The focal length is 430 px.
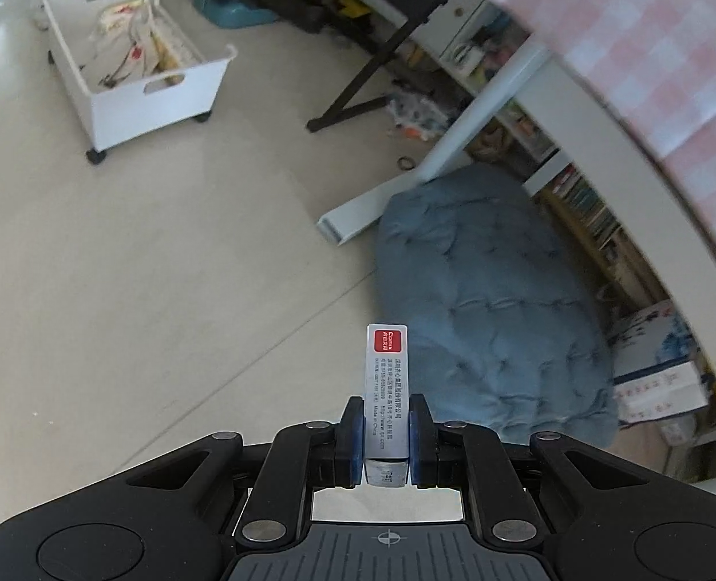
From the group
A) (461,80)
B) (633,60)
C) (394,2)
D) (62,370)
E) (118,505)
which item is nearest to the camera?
(118,505)

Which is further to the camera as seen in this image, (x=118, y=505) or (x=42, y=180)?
(x=42, y=180)

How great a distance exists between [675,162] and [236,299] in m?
0.610

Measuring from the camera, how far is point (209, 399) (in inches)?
22.50

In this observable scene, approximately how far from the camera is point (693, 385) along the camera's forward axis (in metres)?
0.665

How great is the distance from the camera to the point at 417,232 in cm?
77.5

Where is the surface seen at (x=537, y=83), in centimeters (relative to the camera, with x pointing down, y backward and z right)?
(-39.1, -67.9, 32.5)

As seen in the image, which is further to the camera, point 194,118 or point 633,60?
point 194,118

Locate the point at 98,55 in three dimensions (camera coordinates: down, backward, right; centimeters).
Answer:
(-48.7, -66.9, -54.8)

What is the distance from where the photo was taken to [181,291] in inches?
24.54

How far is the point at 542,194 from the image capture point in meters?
1.012

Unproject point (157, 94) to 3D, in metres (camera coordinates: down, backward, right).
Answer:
(-0.332, -0.613, -0.344)

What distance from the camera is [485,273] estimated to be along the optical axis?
787 millimetres

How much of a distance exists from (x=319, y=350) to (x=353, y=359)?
6.0 cm

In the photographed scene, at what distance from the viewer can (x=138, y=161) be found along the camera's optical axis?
68.4 centimetres

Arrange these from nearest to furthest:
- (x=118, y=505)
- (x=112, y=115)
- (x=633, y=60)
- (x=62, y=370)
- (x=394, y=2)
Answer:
(x=118, y=505), (x=633, y=60), (x=62, y=370), (x=112, y=115), (x=394, y=2)

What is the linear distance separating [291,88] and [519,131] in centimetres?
59.1

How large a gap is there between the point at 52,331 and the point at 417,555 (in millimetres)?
647

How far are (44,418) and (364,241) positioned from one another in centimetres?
63.0

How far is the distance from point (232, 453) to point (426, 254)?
2.257 ft

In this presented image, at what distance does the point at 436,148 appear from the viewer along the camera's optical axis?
0.860m

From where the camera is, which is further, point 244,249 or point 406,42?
point 406,42

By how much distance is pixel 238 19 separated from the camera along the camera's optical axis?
94.3 cm
